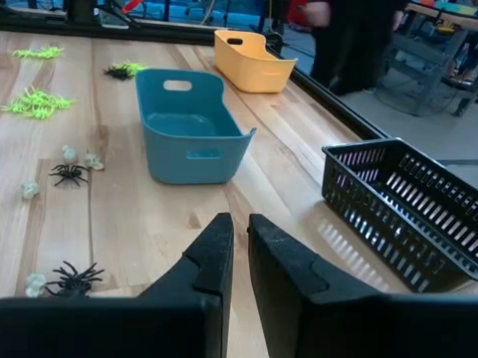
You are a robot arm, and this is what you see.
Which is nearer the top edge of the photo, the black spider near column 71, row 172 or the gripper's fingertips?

the black spider near column 71, row 172

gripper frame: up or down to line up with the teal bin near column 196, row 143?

down

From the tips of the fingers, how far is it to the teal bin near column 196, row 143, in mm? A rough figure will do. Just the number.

205

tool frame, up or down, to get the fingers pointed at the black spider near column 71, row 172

down

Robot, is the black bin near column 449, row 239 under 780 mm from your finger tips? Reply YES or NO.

YES

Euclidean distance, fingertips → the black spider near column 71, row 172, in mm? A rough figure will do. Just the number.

291

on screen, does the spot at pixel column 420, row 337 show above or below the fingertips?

below

